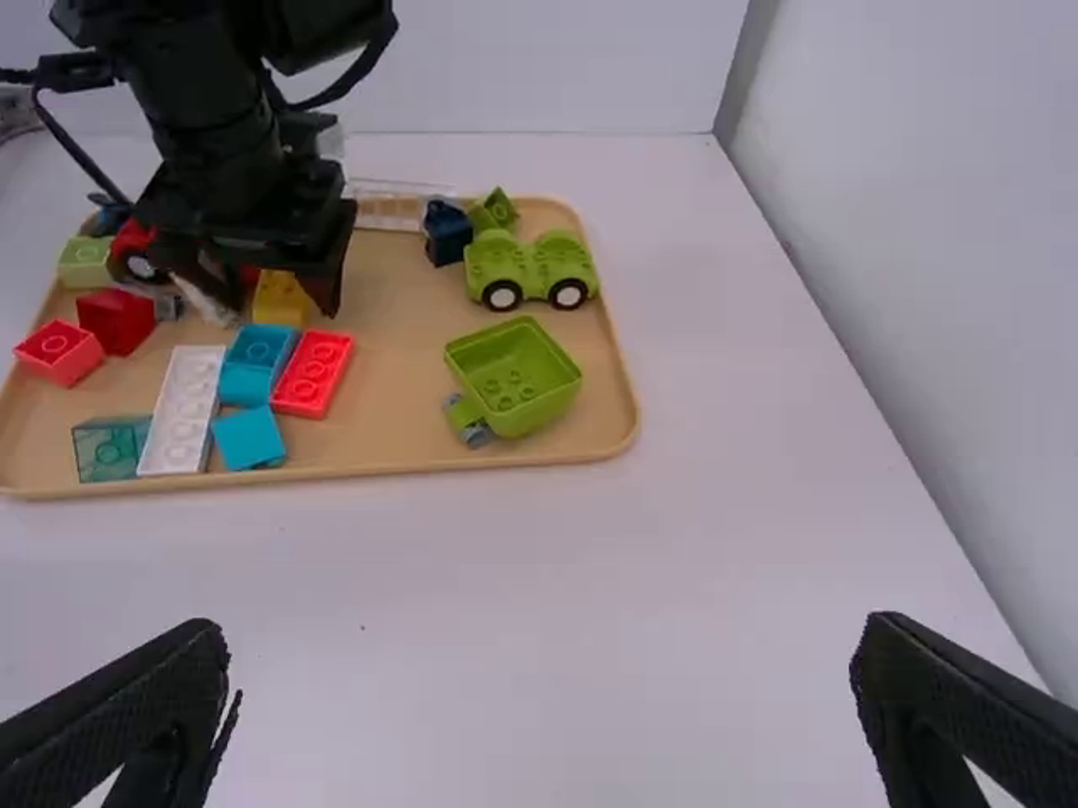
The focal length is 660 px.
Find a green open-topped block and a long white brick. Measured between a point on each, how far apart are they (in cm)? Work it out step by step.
Green open-topped block: pixel (514, 376), depth ≈ 41.3 cm
Long white brick: pixel (182, 409), depth ≈ 38.7 cm
Difference in the image plane ≈ 19.6 cm
Depth difference = 41.3 − 38.7 = 2.6 cm
Distance = √(difference in the image plane² + depth difference²) = √(19.6² + 2.6²) = 19.8 cm
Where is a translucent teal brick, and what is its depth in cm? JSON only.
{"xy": [112, 448], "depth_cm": 36.7}
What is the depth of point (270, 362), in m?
0.407
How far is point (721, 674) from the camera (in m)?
0.332
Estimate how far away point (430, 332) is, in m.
0.462
